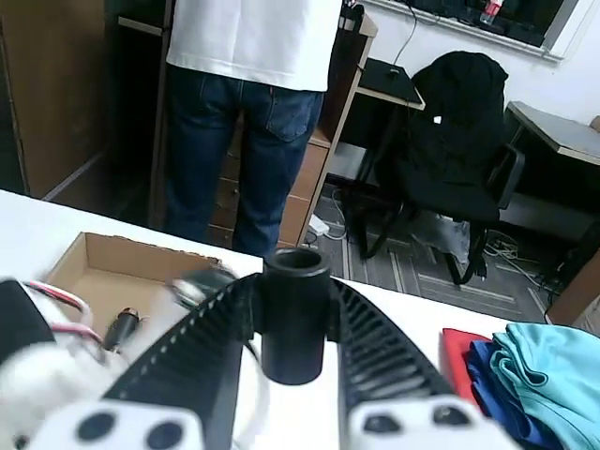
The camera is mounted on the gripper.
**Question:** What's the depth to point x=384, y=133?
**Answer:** Estimated at 190.4 centimetres.

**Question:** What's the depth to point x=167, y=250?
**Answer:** Estimated at 47.1 centimetres.

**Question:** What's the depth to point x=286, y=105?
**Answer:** Estimated at 85.9 centimetres.

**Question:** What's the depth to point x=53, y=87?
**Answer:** Estimated at 117.6 centimetres.

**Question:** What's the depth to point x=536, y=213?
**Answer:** Estimated at 239.1 centimetres.

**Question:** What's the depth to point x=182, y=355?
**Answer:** Estimated at 9.6 centimetres.

